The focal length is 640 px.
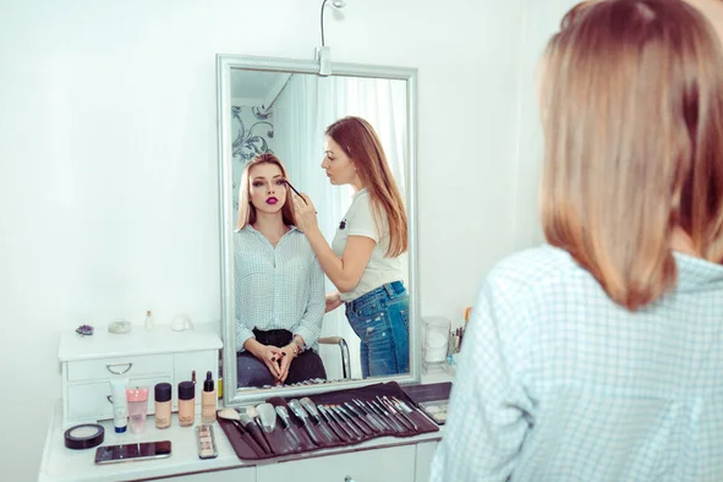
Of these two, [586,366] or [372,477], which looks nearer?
[586,366]

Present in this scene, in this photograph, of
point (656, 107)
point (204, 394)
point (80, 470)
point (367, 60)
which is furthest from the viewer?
point (367, 60)

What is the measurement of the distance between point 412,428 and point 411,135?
756 mm

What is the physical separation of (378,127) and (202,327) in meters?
0.68

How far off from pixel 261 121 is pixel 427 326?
2.36 feet

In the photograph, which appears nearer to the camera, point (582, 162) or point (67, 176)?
point (582, 162)

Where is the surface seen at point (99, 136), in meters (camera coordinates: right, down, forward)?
(-0.62, -0.25, 1.52)

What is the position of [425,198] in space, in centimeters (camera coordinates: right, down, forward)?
(18, -12, 184)

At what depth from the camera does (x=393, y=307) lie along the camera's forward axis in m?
1.72

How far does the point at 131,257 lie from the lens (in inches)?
61.6

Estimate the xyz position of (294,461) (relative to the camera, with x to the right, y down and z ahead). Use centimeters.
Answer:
(-14, 46, 133)

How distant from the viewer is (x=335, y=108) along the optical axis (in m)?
1.63

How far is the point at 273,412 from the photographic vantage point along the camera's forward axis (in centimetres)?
142

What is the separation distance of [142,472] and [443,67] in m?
1.28

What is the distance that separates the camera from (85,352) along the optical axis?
1.38m

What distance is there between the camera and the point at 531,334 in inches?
26.7

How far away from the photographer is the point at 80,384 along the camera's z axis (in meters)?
1.38

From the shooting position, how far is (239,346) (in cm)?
156

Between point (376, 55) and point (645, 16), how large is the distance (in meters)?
1.15

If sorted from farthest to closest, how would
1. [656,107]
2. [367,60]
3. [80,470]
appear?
[367,60], [80,470], [656,107]

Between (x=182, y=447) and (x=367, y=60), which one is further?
(x=367, y=60)

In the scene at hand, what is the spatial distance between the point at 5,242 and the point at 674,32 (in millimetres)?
1425

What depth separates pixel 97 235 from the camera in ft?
5.04
